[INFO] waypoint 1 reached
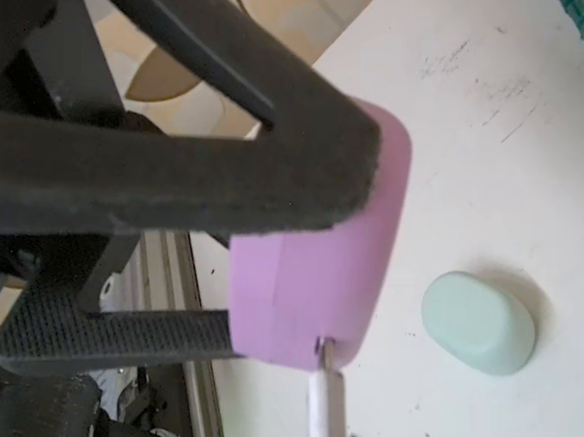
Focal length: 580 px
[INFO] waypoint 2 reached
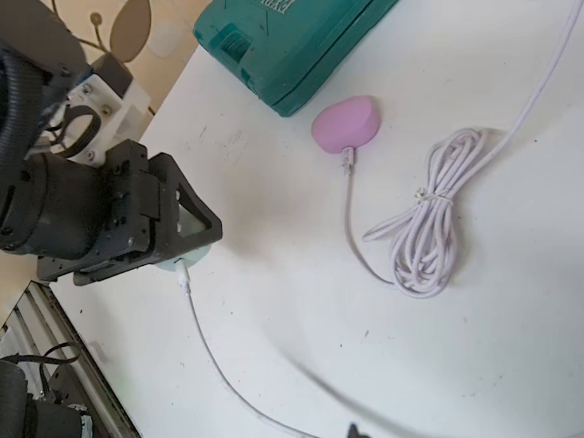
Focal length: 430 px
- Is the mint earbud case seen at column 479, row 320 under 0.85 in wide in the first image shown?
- No.
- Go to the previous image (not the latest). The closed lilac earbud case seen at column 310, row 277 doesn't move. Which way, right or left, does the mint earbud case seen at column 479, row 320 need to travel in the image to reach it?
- Left.
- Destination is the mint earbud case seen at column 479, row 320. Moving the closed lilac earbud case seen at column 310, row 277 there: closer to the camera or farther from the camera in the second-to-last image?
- Farther.
